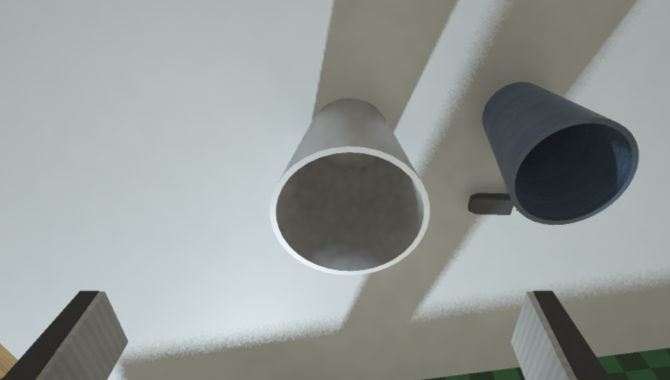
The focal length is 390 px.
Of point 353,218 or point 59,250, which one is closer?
point 353,218

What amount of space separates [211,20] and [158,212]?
0.162m

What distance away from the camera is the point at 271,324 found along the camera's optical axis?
0.400 meters

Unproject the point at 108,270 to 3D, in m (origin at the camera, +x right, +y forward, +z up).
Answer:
(-0.201, 0.363, -0.071)

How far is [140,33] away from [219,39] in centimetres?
4.9

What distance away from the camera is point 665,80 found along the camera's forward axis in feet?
0.828

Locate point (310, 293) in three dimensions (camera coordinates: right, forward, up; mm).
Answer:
(-23, 374, -97)

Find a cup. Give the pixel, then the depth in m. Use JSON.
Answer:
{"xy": [349, 193], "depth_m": 0.273}

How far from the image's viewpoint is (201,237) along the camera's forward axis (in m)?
0.340

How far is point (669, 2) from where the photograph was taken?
0.226m

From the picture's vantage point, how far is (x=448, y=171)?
297 mm

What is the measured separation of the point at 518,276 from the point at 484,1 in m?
0.244

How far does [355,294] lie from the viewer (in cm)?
37.4

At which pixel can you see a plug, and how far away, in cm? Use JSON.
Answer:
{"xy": [491, 204], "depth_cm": 30.2}

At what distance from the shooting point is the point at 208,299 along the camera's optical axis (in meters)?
0.381

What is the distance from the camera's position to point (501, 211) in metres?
0.306

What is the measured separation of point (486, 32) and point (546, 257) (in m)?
0.212

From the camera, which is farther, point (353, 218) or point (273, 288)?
point (273, 288)
